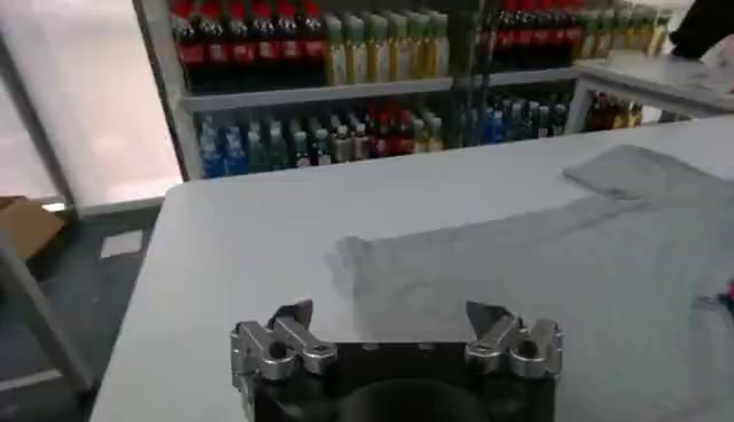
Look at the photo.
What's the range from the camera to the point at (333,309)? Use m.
about 0.312 m

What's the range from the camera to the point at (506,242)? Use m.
about 0.387 m

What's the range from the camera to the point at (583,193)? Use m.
about 0.474 m

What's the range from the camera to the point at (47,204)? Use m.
about 1.713 m

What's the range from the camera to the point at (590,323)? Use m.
about 0.295 m

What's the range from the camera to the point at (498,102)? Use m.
about 1.539 m

